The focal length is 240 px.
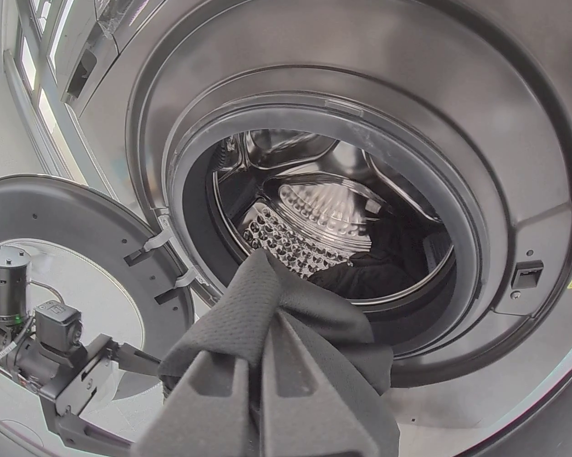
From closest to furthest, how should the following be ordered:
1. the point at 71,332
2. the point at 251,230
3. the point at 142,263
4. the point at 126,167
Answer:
1. the point at 71,332
2. the point at 126,167
3. the point at 142,263
4. the point at 251,230

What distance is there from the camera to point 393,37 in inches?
3.40

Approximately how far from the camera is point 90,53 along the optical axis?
0.149 metres

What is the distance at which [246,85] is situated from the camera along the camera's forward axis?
5.33 inches

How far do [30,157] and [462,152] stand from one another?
3.950 metres

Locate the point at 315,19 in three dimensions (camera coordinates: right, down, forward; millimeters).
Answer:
(20, -105, 92)

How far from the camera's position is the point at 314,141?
0.440 meters

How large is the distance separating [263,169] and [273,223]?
13.6 centimetres

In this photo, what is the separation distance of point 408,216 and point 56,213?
1.966ft

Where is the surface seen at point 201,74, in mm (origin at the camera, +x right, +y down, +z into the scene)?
(-60, -111, 140)

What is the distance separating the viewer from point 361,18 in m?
0.085

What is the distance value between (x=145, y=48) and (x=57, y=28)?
93.81 inches

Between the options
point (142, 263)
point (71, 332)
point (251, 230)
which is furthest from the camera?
point (251, 230)

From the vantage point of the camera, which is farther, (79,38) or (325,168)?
(325,168)

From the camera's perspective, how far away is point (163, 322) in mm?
334

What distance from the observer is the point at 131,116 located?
19.2 cm

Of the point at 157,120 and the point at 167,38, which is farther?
the point at 157,120

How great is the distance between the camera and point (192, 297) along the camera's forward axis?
36.9 centimetres

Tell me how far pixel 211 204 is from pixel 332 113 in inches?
9.57

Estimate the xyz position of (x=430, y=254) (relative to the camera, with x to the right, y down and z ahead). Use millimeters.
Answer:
(258, 54, 403)

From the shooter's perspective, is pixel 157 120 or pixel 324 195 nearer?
pixel 157 120

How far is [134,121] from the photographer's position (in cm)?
19.5

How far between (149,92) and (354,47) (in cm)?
17.6
